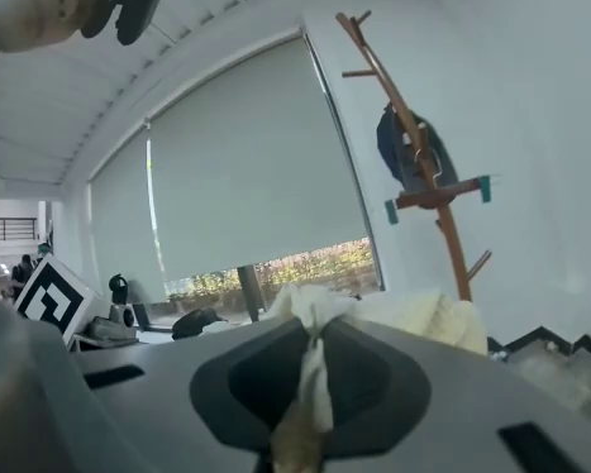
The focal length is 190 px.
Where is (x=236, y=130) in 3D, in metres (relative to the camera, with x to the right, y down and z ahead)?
(-0.439, -0.749, 1.244)

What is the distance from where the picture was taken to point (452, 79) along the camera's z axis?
2.111 feet

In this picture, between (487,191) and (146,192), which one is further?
(146,192)

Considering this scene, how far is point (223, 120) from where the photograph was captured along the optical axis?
127.6 centimetres

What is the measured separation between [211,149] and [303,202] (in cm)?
82.9

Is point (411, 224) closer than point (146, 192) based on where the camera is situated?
Yes

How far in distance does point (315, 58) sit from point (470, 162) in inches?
48.13

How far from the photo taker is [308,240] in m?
1.133

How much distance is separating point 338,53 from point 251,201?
3.490ft

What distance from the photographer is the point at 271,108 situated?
1.160 metres

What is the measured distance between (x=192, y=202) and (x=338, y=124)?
118.1 cm

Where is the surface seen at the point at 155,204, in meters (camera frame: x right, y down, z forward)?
(-1.274, -0.273, 1.538)

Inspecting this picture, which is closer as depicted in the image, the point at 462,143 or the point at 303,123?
the point at 462,143

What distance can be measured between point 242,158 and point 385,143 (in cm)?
102.4

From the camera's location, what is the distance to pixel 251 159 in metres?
1.216

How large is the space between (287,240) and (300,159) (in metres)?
0.505

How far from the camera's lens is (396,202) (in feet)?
1.355

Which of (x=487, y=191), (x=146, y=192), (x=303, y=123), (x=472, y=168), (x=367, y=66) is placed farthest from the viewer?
(x=146, y=192)

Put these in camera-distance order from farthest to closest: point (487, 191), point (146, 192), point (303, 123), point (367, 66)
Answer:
point (146, 192) → point (303, 123) → point (367, 66) → point (487, 191)

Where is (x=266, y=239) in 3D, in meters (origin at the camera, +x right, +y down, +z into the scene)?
(-0.184, 0.021, 1.209)

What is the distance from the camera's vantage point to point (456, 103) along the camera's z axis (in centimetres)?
65.9

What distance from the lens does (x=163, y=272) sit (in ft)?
5.036

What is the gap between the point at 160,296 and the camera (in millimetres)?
1576
